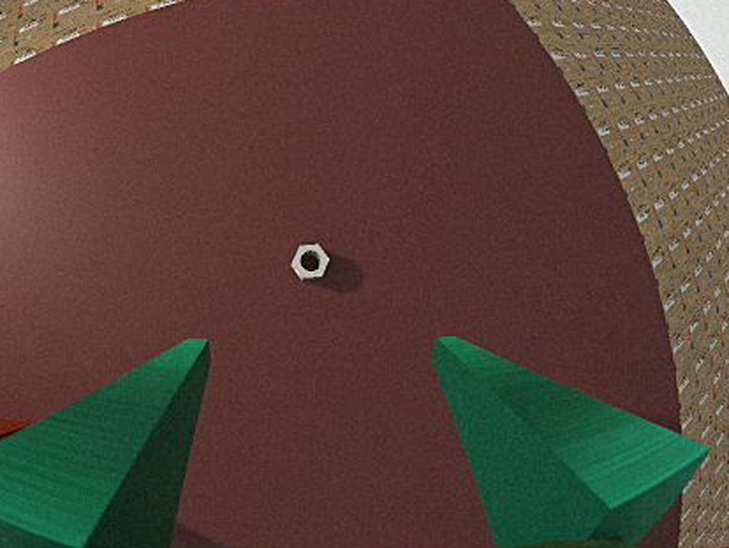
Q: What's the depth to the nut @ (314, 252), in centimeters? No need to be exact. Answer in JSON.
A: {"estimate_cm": 19}
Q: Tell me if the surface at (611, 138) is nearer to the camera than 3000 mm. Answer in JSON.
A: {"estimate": true}
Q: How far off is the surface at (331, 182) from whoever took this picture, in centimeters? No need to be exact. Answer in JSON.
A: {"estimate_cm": 20}
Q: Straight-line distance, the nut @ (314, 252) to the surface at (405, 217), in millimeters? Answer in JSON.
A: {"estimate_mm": 57}
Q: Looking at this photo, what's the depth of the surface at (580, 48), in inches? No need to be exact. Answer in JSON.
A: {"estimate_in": 58}
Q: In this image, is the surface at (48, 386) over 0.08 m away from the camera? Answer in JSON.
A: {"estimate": true}
